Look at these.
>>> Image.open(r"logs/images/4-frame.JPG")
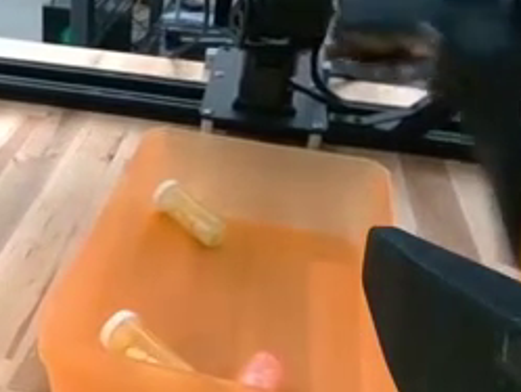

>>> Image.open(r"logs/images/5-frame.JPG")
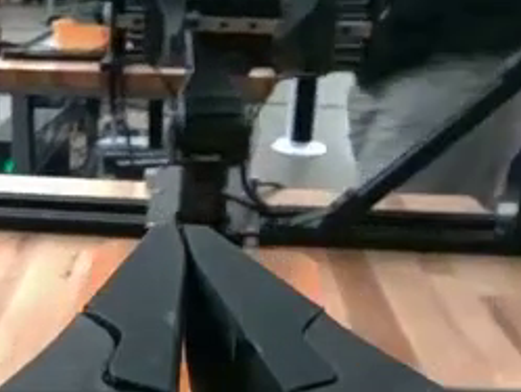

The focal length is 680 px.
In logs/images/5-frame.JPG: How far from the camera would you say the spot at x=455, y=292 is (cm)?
75.3
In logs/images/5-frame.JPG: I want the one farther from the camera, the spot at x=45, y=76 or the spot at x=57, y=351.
spot at x=45, y=76
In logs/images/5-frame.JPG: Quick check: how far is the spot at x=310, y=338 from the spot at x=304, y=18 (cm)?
44.3
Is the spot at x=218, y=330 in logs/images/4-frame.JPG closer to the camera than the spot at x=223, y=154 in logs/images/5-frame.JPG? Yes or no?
Yes
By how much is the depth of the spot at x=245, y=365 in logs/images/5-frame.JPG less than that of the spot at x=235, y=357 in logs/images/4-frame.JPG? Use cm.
37.5
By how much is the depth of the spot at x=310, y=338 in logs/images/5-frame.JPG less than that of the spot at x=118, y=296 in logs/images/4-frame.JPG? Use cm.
40.2
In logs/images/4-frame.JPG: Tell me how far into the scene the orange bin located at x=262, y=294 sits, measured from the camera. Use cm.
50.6
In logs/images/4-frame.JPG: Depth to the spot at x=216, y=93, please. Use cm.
74.8
